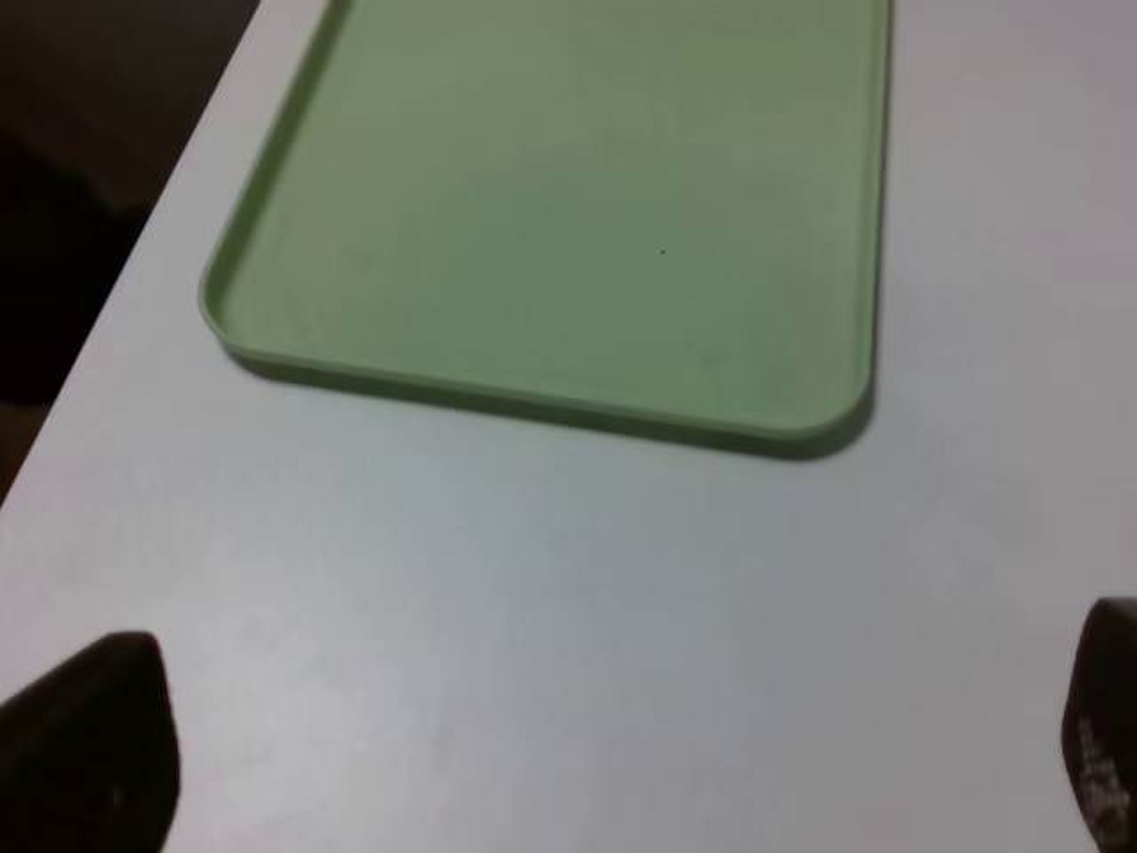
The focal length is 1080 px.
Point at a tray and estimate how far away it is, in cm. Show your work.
Pixel: (569, 214)
Opposite edges: (241, 200), (879, 231)
Size in the image = √((879 − 241)² + (231 − 200)²) = 639 px
True size ≈ 24.1 cm
Depth = focal length × true size / size in the image = 1080 × 24.1 / 639 = 40.7 cm
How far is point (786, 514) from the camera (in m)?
0.35
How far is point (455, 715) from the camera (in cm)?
32.3
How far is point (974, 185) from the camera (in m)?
0.42
